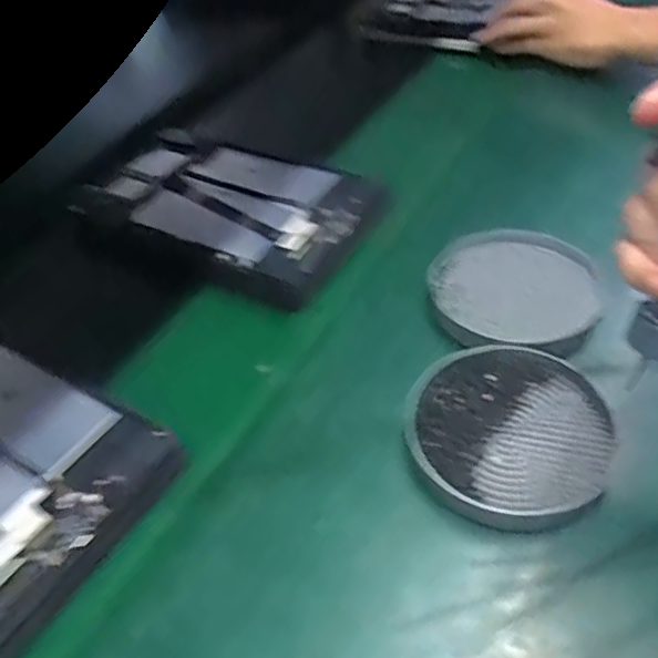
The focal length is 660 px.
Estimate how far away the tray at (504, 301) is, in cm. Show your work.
Endpoints: (428, 293), (602, 293)
Physical span ~ 12.2 cm
Span in the image = 602 - 428 = 174 px
Distance from the camera = focal length * physical span / span in the image = 660 * 12.2 / 174 = 46.3 cm
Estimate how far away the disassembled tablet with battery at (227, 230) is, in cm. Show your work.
Endpoints: (85, 184), (332, 277)
Physical span ~ 22.9 cm
Span in the image = sqrt((332 - 85)**2 + (277 - 184)**2) = 264 px
Distance from the camera = focal length * physical span / span in the image = 660 * 22.9 / 264 = 57.2 cm
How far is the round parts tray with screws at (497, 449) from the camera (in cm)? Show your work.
Endpoints: (403, 437), (615, 437)
Physical span ~ 12.3 cm
Span in the image = 615 - 403 = 212 px
Distance from the camera = focal length * physical span / span in the image = 660 * 12.3 / 212 = 38.3 cm
